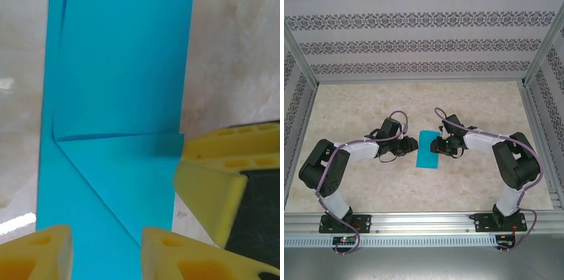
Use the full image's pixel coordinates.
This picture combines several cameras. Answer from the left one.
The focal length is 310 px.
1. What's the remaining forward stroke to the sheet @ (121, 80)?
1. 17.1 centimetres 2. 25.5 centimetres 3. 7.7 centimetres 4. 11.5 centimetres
3
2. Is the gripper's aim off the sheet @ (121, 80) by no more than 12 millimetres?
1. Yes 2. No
2
